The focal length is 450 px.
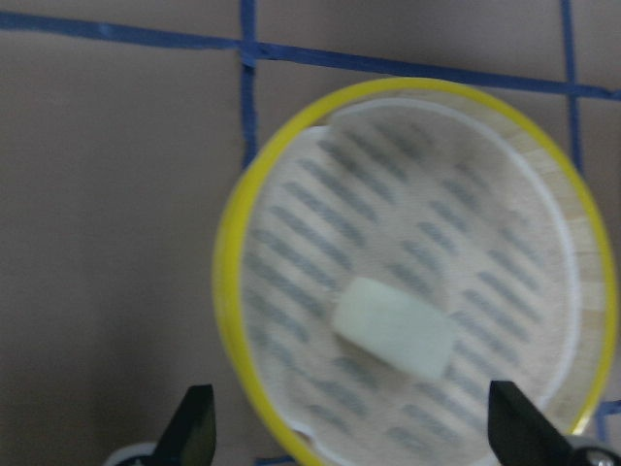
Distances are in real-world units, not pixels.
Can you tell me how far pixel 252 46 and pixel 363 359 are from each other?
0.198 m

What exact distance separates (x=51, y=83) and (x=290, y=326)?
18.5 centimetres

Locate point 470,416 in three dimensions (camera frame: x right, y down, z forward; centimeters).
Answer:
(9.7, 11.2, 27.8)

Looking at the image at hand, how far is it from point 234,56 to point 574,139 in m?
0.252

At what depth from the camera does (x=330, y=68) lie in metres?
0.284

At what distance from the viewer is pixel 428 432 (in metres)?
0.271

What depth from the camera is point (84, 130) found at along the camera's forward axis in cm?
24.4

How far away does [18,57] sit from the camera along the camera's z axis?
0.777 feet

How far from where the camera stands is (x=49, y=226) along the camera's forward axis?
0.238 meters

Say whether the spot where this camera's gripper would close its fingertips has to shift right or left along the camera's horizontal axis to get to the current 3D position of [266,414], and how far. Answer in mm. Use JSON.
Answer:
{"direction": "left", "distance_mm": 34}

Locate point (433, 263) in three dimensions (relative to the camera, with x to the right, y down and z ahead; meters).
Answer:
(0.074, 0.018, 0.279)

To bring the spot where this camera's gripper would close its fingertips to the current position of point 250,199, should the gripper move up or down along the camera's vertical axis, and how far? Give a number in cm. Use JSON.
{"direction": "up", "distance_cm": 7.4}

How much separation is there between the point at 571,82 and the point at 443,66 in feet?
0.356

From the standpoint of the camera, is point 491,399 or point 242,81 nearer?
point 491,399

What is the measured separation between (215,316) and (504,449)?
16.7 cm

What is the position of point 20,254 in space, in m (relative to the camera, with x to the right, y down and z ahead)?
(-0.152, 0.010, 0.234)

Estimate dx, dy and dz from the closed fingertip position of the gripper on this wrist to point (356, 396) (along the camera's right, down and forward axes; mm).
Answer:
(13, 36, 100)

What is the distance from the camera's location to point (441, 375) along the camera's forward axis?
0.897 feet

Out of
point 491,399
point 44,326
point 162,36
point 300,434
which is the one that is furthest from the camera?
point 162,36

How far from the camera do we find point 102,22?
248 millimetres

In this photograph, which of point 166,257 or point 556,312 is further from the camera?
point 556,312

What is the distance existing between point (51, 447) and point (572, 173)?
0.322m

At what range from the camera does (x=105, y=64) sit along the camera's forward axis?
24.8cm

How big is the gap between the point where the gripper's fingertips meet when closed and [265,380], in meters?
0.094

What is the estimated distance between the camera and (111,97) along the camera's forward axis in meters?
0.248

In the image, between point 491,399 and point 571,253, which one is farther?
point 571,253

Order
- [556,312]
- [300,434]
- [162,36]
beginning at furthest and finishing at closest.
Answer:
[556,312], [162,36], [300,434]
